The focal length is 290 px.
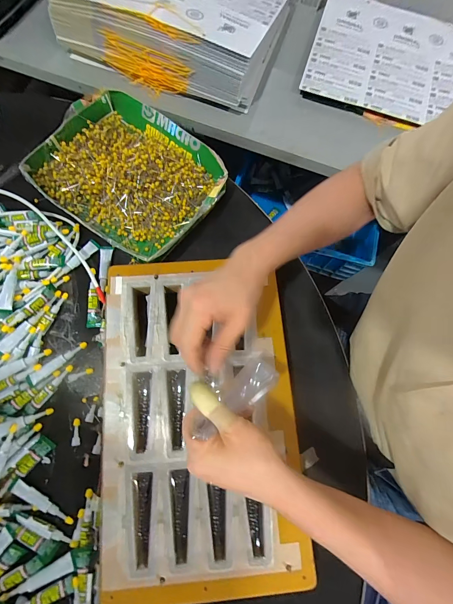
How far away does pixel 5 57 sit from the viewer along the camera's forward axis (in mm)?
504

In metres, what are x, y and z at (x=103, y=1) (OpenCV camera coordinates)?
(-0.183, -0.441, 0.433)

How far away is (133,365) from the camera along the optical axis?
346 mm

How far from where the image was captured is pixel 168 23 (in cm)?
43.9

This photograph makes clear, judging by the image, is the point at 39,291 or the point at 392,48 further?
the point at 392,48

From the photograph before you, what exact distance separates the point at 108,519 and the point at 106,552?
2.9cm

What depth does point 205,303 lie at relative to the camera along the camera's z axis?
0.836 ft

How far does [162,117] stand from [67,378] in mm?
412

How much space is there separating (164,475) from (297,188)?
80.3 cm

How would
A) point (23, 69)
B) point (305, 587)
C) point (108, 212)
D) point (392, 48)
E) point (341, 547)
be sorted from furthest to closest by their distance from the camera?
point (392, 48) > point (23, 69) > point (108, 212) > point (305, 587) > point (341, 547)

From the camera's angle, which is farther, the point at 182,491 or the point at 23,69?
the point at 23,69

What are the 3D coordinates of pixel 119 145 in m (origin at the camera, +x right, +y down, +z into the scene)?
(-0.167, -0.242, 0.449)

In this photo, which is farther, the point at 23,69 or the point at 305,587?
the point at 23,69

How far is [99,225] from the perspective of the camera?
1.414 ft

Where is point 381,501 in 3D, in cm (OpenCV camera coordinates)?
(22.7, 29.4, 42.0)

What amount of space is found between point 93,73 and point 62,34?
0.061m

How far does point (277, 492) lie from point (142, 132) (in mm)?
530

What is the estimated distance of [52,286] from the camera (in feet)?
1.281

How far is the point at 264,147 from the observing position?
51.5cm

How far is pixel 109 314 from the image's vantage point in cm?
36.2

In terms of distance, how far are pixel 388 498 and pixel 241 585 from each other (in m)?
0.256

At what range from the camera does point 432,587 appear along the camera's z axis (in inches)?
8.45

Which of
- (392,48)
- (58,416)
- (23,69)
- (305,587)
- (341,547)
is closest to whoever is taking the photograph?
(341,547)
